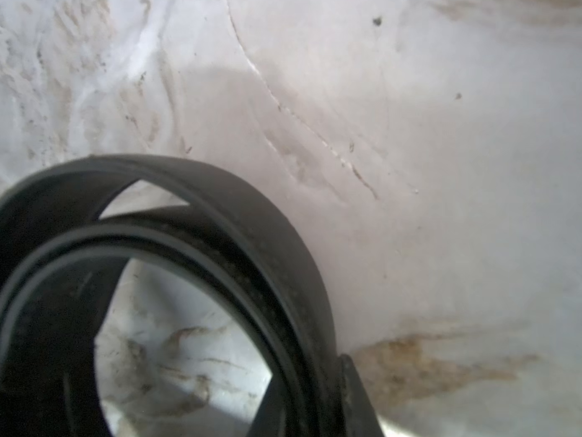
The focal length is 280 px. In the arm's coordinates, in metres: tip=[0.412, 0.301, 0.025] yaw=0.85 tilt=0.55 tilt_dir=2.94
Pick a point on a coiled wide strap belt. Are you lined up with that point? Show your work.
Coiled wide strap belt: at (51, 425)
Spot straight below the gripper: (322, 361)
Offset right in the picture ≈ -0.105 m
Offset up in the picture ≈ -0.030 m
Picture right, in the arm's axes = (cos(yaw), sin(yaw)) = (cos(0.85), sin(0.85)) = (0.660, 0.751)
Picture up, in the arm's axes = (-sin(yaw), cos(yaw)) = (-0.751, 0.660)
Move = offset right * picture right + offset up * picture up = -0.105 * (0.660, 0.751) + (-0.030) * (-0.751, 0.660) = (-0.047, -0.099) m
New position = tip + move = (0.412, 0.301) + (-0.047, -0.099) = (0.365, 0.202) m
Length of the move = sqrt((-0.047)^2 + (-0.099)^2) = 0.110 m
Lined up (within 0.02 m)? 0.110 >= 0.02, so no
